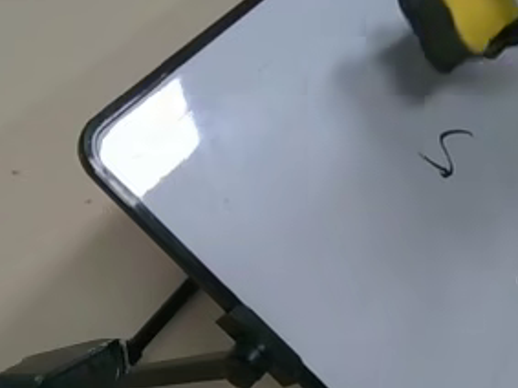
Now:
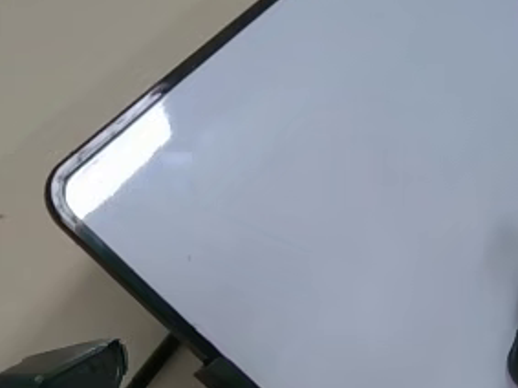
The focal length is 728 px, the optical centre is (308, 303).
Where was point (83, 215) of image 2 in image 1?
[113, 169]
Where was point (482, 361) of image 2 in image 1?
[488, 322]
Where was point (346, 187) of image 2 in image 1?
[363, 151]
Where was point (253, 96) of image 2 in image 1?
[276, 60]
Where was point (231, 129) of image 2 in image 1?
[255, 91]
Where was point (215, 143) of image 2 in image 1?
[239, 104]
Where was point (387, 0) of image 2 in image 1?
out of view
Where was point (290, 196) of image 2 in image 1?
[309, 158]
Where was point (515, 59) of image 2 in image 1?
out of view
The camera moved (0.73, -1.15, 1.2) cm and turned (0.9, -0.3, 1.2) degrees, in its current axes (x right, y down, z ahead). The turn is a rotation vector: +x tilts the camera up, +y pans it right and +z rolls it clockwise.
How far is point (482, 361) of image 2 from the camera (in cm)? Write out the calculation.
Same point in image 1: (488, 322)
Lens distortion: small
With the camera's turn undone = (488, 322) rotated by (-0.9, 0.3, -1.2) degrees = (493, 330)
Shift in y = 330 - 361 = -31 px
Pixels from centre = 330 - 303 = 27 px
Depth = (focal length × move down - pixels from centre × move ahead) / shift = (728 × (-1.15) - 27 × 1.2) / (-31) = (-837.2 - 32.4) / (-31) = -869.6 / (-31) = 28.1 cm
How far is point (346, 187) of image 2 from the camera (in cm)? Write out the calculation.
Same point in image 1: (363, 151)
Lens distortion: small
With the camera's turn undone = (363, 151) rotated by (-0.9, 0.3, -1.2) degrees = (364, 162)
Shift in y = 162 - 187 = -25 px
Pixels from centre = 162 - 303 = -141 px
Depth = (focal length × move down - pixels from centre × move ahead) / shift = (728 × (-1.15) - (-141) × 1.2) / (-25) = (-837.2 - (-169.2)) / (-25) = -668 / (-25) = 26.7 cm
